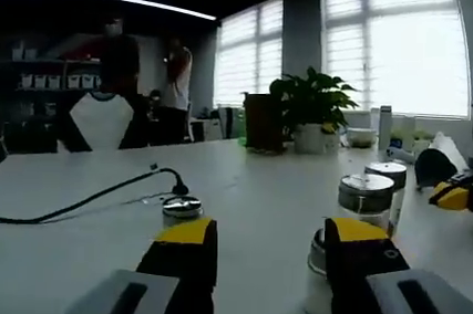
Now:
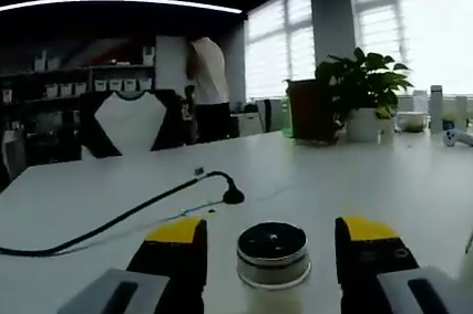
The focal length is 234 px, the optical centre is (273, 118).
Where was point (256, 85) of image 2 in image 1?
[223, 92]
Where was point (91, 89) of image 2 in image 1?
[65, 83]
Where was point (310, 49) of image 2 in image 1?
[278, 61]
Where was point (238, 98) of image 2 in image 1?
[205, 104]
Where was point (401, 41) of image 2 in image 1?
[366, 59]
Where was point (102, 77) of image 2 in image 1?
[76, 72]
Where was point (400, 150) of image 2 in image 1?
[343, 164]
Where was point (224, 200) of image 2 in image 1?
[172, 192]
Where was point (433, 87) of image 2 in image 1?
[383, 107]
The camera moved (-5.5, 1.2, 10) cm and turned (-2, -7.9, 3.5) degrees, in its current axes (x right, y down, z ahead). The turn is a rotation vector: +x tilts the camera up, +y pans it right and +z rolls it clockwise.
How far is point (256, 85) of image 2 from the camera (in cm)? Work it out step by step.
Same point in image 1: (223, 92)
Lens distortion: small
With the camera's turn undone = (223, 92) rotated by (2, 7.9, -3.5) degrees = (254, 86)
Shift in x = 254 - 256 = -2 px, too small to triangulate
Estimated depth ≈ 419.0 cm
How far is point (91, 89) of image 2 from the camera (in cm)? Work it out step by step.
Same point in image 1: (65, 83)
Lens distortion: too large to triangulate
Estimated depth ≈ 350.6 cm
